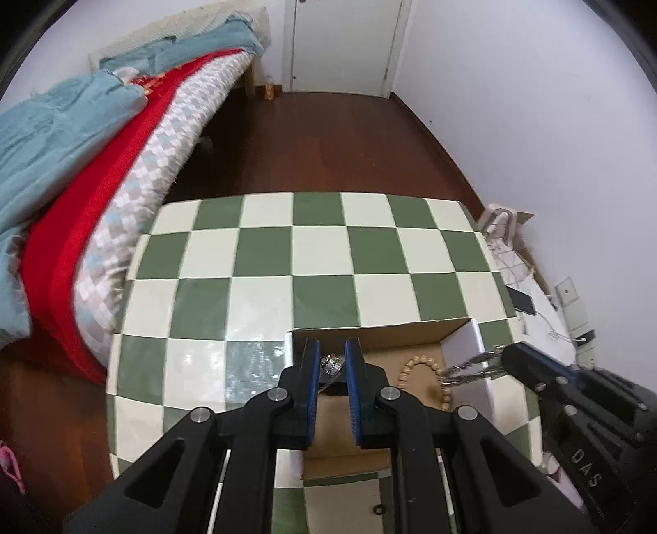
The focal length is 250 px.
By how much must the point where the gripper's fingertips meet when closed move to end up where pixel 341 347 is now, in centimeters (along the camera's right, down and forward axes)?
(1.1, 3.0, 10.3)

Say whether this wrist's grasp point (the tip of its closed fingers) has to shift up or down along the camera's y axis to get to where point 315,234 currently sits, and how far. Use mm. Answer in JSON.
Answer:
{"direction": "up", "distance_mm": 95}

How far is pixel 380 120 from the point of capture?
1.515m

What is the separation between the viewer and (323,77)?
1.609 meters

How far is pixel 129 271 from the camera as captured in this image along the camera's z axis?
0.917ft

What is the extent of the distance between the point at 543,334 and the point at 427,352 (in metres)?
0.582

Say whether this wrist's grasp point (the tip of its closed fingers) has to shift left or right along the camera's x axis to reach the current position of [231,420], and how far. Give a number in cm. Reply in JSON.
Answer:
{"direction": "left", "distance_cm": 3.0}

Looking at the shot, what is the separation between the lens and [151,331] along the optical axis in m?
0.245

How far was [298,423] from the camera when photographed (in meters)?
0.066

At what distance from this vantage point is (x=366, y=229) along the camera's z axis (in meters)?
0.354

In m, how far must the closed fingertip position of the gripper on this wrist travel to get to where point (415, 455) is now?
0.086

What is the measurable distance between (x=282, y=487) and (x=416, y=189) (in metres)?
1.240

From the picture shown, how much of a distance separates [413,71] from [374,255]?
1.911 metres

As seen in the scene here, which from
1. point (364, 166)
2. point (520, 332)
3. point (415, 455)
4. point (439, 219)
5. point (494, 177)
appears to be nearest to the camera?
point (415, 455)

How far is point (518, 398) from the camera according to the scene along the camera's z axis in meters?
0.244

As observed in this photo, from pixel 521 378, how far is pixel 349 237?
0.276m

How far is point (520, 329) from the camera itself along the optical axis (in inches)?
11.72

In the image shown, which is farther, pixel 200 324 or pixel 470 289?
pixel 470 289

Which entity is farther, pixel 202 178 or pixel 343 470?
pixel 202 178

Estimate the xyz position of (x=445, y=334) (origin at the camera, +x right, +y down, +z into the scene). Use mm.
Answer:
(126, 61, 252)

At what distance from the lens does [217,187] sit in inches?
39.67

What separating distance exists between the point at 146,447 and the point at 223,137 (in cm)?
154.3

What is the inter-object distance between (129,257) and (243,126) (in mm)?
1377

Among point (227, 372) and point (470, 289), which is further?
point (470, 289)

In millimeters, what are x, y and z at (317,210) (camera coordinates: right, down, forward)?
(-20, -100, 363)

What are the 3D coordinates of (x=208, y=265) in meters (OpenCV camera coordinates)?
(-0.158, -0.017, 0.299)

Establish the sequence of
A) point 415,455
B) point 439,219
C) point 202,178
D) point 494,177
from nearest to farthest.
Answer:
point 415,455
point 439,219
point 494,177
point 202,178
